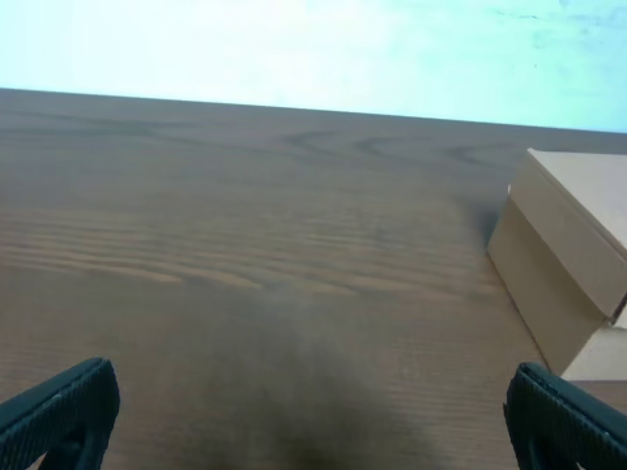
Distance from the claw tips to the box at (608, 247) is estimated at 8.4 inches.
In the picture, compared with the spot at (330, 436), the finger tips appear higher.
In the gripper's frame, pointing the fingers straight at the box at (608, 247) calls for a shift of 6.4 inches to the right and 1.3 inches down.
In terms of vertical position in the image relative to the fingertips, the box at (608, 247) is further up.
